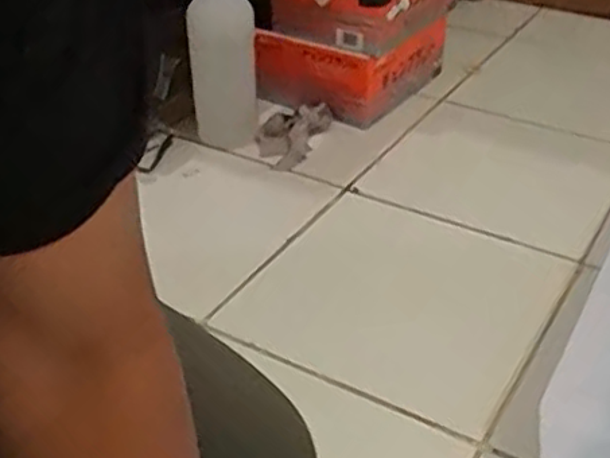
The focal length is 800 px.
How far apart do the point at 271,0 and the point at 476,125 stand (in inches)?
13.80

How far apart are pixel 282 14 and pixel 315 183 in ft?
0.89

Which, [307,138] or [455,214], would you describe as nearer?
[455,214]

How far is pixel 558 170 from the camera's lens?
3.549ft

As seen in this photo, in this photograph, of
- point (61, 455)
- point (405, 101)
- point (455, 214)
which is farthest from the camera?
point (405, 101)

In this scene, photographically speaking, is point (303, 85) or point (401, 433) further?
point (303, 85)

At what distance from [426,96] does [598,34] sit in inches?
20.46

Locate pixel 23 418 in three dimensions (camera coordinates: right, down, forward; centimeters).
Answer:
(-12.3, 8.3, 35.2)

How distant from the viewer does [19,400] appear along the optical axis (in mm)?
346

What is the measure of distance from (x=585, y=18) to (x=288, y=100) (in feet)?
2.29

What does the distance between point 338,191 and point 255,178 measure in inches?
4.88

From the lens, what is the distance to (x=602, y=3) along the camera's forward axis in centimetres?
154.8

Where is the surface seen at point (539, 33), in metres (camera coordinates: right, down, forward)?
(0.464, -0.388, 1.590)

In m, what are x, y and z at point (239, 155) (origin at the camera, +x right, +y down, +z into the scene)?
(-0.090, -0.100, 1.100)

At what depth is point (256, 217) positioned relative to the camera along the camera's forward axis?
3.504 ft

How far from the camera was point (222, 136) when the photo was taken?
110.9 centimetres

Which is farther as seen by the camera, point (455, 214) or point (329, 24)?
point (329, 24)

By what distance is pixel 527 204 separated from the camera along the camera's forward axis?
3.335 feet

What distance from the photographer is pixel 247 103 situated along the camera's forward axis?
111.2cm

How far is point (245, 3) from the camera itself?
1057mm

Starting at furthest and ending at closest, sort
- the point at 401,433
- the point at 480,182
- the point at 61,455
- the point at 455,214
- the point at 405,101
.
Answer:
the point at 405,101 > the point at 480,182 > the point at 455,214 > the point at 401,433 > the point at 61,455

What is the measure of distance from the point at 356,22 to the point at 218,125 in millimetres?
235

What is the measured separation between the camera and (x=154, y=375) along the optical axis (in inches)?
14.49
